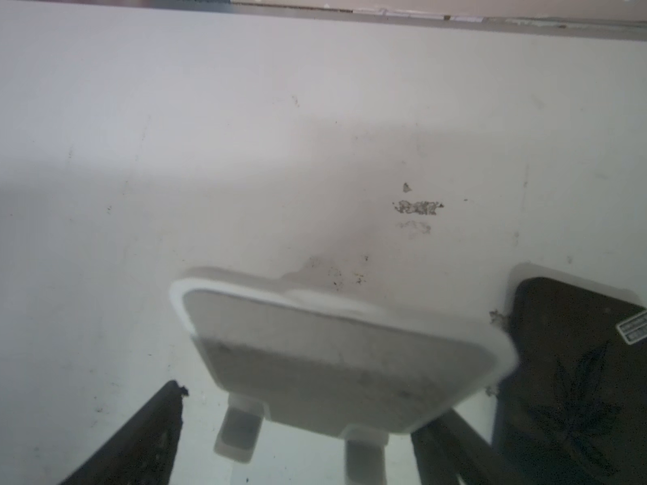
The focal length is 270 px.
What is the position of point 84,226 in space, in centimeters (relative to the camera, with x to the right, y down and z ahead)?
(-16.6, -1.0, 17.3)

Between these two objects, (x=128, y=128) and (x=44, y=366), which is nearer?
(x=44, y=366)

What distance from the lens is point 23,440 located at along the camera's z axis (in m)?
0.142

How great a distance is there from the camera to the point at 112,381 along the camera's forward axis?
0.152 m

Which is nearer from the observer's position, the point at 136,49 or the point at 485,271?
the point at 485,271

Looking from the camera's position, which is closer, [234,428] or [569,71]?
[234,428]

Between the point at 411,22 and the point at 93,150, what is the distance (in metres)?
0.268

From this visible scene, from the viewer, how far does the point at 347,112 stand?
0.665 feet

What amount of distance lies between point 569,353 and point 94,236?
0.298m

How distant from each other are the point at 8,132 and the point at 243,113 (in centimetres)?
18.5

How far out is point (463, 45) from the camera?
0.726ft

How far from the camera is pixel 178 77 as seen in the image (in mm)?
204

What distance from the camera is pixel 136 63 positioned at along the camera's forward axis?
205 millimetres

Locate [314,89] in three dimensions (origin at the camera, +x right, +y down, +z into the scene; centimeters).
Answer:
(-0.8, -10.8, 20.6)

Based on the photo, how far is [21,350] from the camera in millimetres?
153

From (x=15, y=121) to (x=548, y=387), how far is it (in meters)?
0.398

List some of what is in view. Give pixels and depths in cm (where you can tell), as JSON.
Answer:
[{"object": "dark phone", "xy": [582, 378], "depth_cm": 16.3}, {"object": "white phone stand", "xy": [330, 361]}]

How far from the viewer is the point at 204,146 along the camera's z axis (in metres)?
0.191
